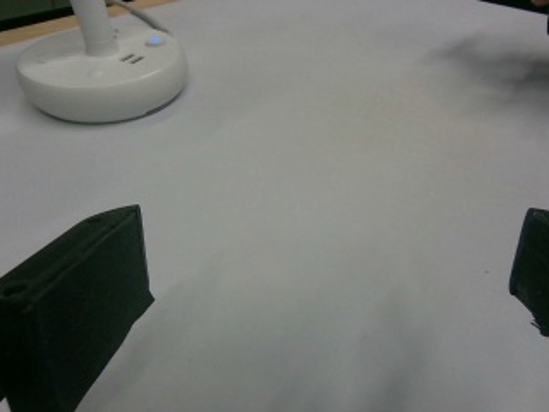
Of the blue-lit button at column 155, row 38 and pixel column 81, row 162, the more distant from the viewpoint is the blue-lit button at column 155, row 38.
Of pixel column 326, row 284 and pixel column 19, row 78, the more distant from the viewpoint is pixel column 19, row 78.
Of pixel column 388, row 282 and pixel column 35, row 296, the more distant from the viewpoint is pixel column 388, row 282.
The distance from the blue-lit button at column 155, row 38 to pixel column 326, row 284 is 244 mm.
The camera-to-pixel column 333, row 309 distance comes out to 166 mm.
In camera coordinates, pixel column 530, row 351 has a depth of 153 mm.
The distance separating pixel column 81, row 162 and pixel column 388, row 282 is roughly 197 mm.
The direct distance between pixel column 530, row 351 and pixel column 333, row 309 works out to 86 mm.
